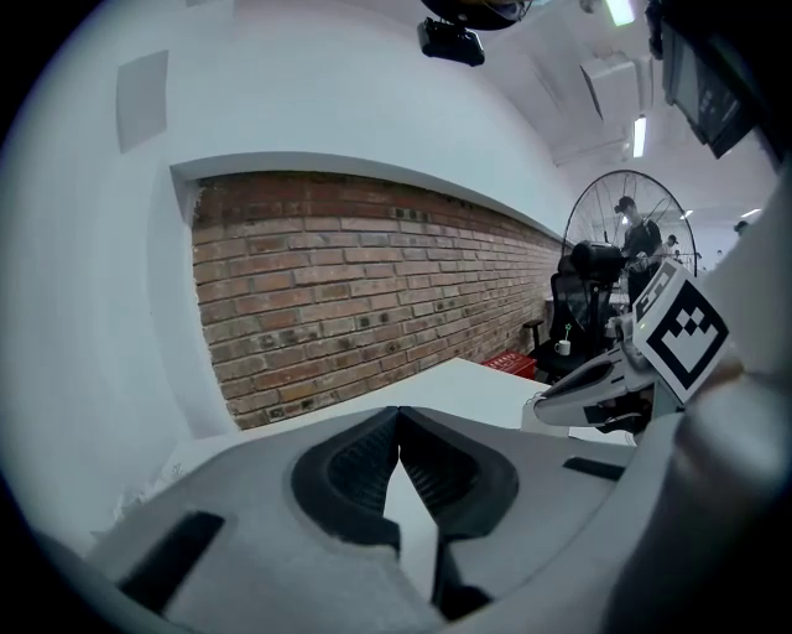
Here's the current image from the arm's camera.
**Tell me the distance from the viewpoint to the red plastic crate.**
94.5 cm.

